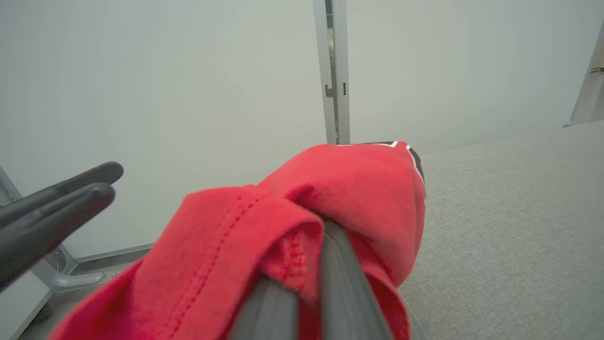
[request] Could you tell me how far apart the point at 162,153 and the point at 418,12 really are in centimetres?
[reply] 83.7cm
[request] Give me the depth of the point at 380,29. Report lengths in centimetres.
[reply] 63.3cm
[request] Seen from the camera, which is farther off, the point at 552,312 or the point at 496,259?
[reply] the point at 496,259
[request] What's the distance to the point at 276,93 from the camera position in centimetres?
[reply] 66.7cm
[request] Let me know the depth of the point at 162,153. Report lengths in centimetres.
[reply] 68.5cm
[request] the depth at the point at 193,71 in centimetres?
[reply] 60.5cm
